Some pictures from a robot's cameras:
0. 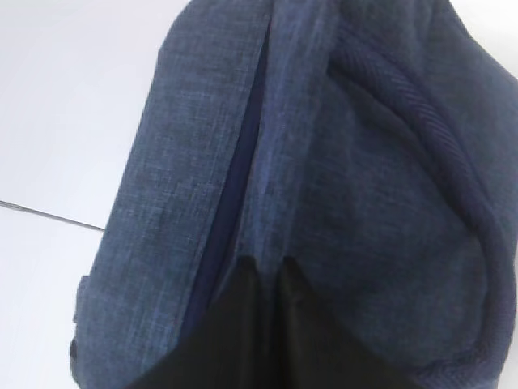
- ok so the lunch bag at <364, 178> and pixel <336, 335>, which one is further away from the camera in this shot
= lunch bag at <364, 178>
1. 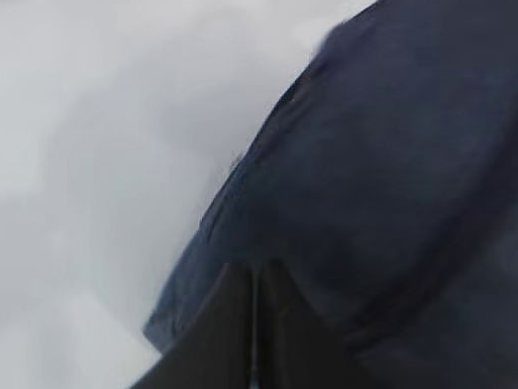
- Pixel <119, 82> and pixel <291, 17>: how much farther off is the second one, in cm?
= 7.0
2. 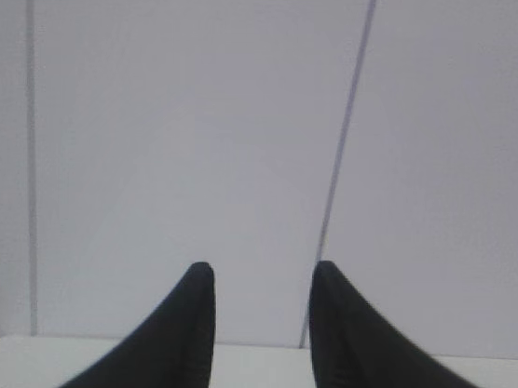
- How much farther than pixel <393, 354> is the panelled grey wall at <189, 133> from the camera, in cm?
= 42.6
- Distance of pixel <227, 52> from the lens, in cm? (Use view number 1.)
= 41.2
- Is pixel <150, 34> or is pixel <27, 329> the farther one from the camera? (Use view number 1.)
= pixel <150, 34>
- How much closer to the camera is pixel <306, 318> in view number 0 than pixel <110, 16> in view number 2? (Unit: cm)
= 37.0
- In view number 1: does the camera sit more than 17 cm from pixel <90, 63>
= Yep.
